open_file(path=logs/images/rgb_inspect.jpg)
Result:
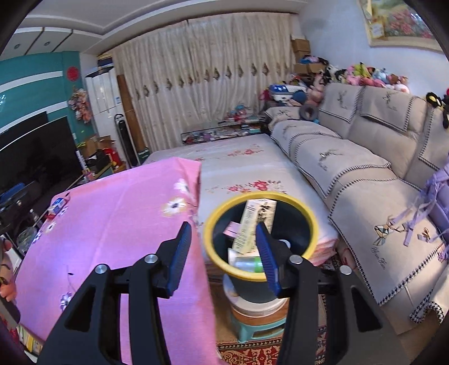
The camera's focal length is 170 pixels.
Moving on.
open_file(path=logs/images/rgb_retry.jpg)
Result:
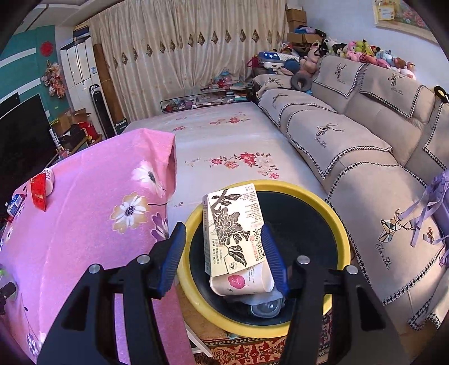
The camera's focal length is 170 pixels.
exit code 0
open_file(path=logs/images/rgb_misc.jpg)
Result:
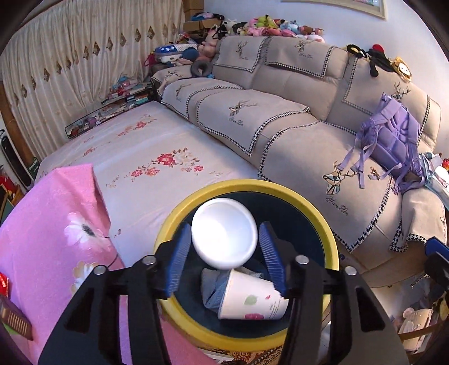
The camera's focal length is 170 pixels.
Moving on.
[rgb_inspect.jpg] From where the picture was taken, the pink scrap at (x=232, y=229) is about thirty-nine centimetres away.
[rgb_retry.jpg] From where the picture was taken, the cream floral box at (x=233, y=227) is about twenty-two centimetres away.
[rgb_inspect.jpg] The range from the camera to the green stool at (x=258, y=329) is forty centimetres.
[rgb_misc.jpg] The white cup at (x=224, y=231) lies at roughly twenty centimetres from the camera.
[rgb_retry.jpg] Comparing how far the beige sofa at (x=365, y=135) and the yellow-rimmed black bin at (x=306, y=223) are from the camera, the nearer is the yellow-rimmed black bin.
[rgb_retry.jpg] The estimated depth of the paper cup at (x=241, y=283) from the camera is twenty-one centimetres.
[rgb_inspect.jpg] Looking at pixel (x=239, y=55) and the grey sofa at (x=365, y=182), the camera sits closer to the grey sofa at (x=365, y=182).
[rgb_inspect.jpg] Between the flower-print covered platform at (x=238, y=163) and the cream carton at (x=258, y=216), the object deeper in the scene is the flower-print covered platform.
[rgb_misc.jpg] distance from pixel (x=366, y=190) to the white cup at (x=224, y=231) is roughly sixty centimetres
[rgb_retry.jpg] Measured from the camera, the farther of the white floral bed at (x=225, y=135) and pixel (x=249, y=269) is the white floral bed at (x=225, y=135).
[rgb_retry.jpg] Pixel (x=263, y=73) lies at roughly one hundred sixty-seven centimetres from the camera.
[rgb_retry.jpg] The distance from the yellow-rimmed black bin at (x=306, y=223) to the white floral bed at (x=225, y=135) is one hundred twenty-five centimetres.
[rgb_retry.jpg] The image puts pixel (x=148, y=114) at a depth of two hundred forty centimetres.
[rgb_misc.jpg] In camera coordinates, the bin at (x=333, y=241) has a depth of eighteen centimetres.
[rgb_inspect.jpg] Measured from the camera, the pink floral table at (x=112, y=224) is thirty-two centimetres away.
